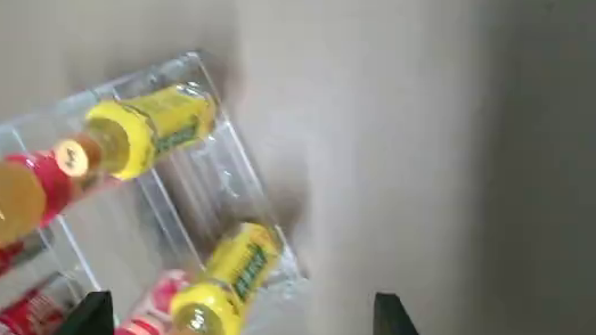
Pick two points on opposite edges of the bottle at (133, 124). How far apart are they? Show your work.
Real size: about 6.4 cm
Edge pixels: (128, 100), (144, 170)
Size in pixels = sqrt((144 - 128)^2 + (170 - 100)^2) = 72 px
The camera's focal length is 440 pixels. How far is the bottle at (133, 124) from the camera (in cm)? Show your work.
Depth = focal length * real size / size in pixels = 440 * 6.4 / 72 = 39.1 cm
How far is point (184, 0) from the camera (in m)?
0.506
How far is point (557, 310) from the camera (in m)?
0.478
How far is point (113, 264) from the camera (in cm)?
63.5
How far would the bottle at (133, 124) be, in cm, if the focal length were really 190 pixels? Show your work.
Depth = focal length * real size / size in pixels = 190 * 6.4 / 72 = 16.9 cm
